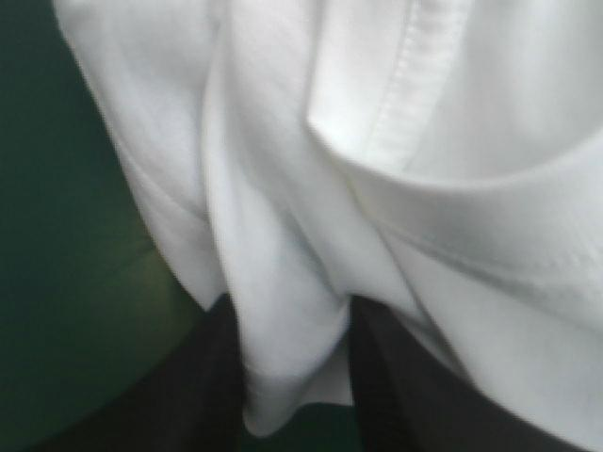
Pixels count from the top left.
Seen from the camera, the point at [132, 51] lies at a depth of 0.119 m.
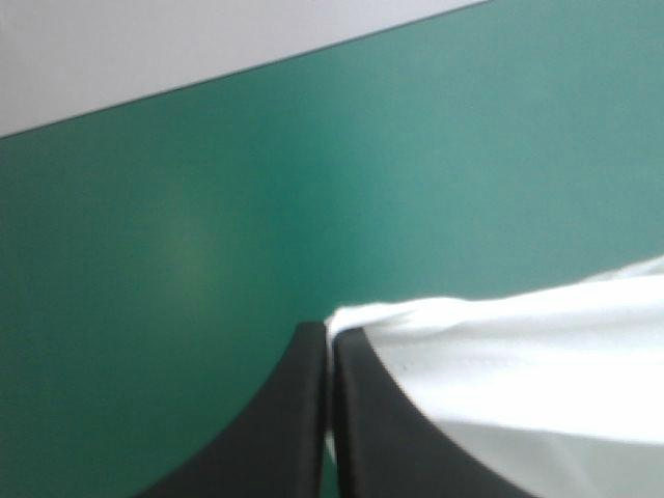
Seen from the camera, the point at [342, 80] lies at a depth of 0.355 m.
